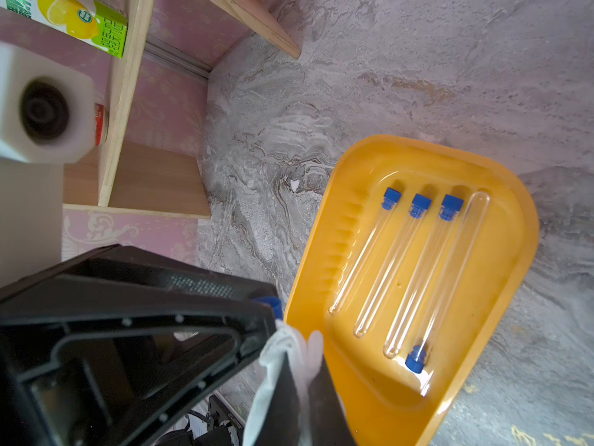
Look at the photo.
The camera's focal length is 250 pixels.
depth at the spot at pixel x=374, y=211: 28.0 centimetres
depth at the white wiping cloth at pixel x=278, y=348: 9.0 centimetres
depth at the spot at pixel x=347, y=302: 29.9 centimetres
depth at the spot at pixel x=9, y=316: 7.0 centimetres
depth at the spot at pixel x=342, y=100: 33.2 centimetres
depth at the spot at pixel x=123, y=238: 60.5 centimetres
the spot at pixel x=58, y=180 depth from viewpoint: 10.1 centimetres
